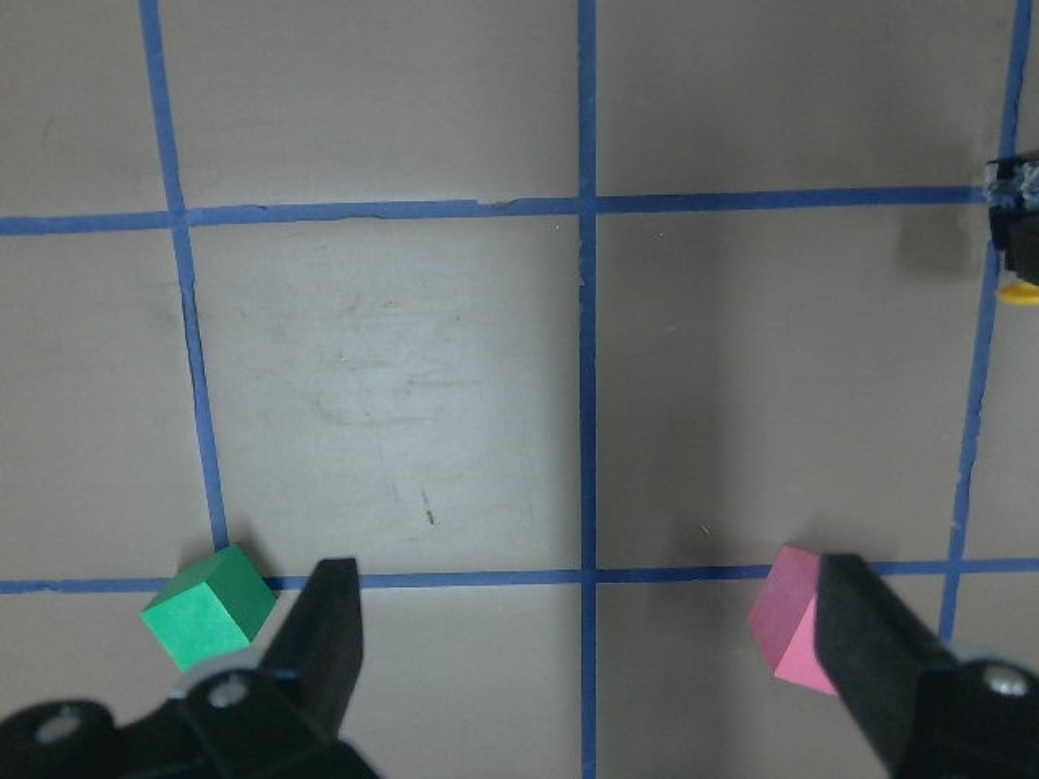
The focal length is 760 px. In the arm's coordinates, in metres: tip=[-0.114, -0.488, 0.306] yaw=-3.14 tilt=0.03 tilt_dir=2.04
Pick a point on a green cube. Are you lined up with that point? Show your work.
Green cube: at (211, 609)
Spot straight below the gripper: (556, 335)
Gap right in the image: about -0.207 m
Gap up in the image: about -0.156 m
Image right, in the arm's axes = (cos(yaw), sin(yaw)) = (cos(-3.14), sin(-3.14)) = (-1.000, -0.002)
Image up, in the arm's axes = (-sin(yaw), cos(yaw)) = (0.002, -1.000)
Move = gap right * image right + gap up * image up = -0.207 * (-1.000, -0.002) + (-0.156) * (0.002, -1.000) = (0.207, 0.156) m
Target = tip + move = (-0.114, -0.488) + (0.207, 0.156) = (0.093, -0.332) m
Distance to move = sqrt(0.207^2 + 0.156^2) = 0.259 m
Lined up (within 0.02 m)? 0.259 >= 0.02, so no
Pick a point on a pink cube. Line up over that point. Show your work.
Pink cube: at (781, 620)
Spot straight below the gripper: (556, 335)
Gap right in the image: about 0.135 m
Gap up in the image: about -0.172 m
Image right, in the arm's axes = (cos(yaw), sin(yaw)) = (cos(-3.14), sin(-3.14)) = (-1.000, -0.002)
Image up, in the arm's axes = (-sin(yaw), cos(yaw)) = (0.002, -1.000)
Move = gap right * image right + gap up * image up = 0.135 * (-1.000, -0.002) + (-0.172) * (0.002, -1.000) = (-0.135, 0.172) m
Target = tip + move = (-0.114, -0.488) + (-0.135, 0.172) = (-0.249, -0.316) m
Distance to move = sqrt((-0.135)^2 + 0.172^2) = 0.219 m
Lined up already (within 0.02 m)? 0.219 >= 0.02, so no
